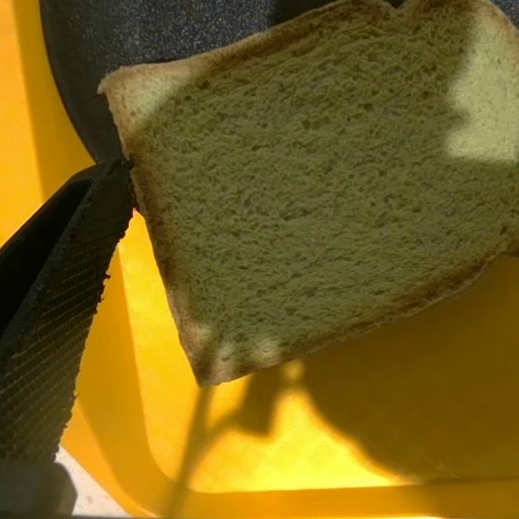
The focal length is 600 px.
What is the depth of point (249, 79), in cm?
19.4
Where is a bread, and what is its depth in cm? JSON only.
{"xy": [341, 143], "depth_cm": 19.0}
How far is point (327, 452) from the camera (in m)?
0.238
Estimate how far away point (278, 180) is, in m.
0.192
